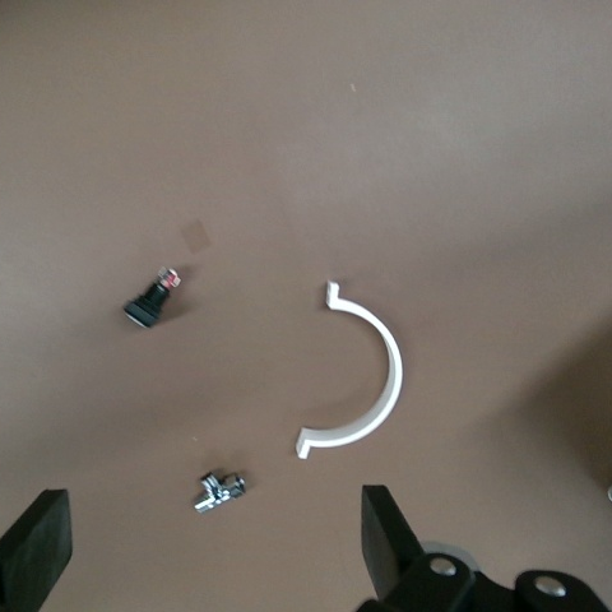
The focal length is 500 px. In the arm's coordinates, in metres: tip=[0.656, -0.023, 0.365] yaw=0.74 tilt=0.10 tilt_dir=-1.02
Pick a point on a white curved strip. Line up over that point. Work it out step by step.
White curved strip: pixel (395, 374)
Where the gripper would land: (246, 306)
Error right in the image ≈ 0.154 m
Error up in the image ≈ -0.072 m
Image right, in the arm's axes = (cos(yaw), sin(yaw)) = (cos(0.74), sin(0.74)) = (0.738, 0.674)
Image up, in the arm's axes = (-sin(yaw), cos(yaw)) = (-0.674, 0.738)
Move = error right × image right + error up × image up = 0.154 × (0.738, 0.674) + (-0.072) × (-0.674, 0.738) = (0.162, 0.051) m
Goal = tip + move = (0.656, -0.023) + (0.162, 0.051) = (0.818, 0.028) m
Length of the move = √(0.162² + 0.051²) = 0.170 m
Lined up before the move (within 0.02 m)? 0.170 ≥ 0.02, so no
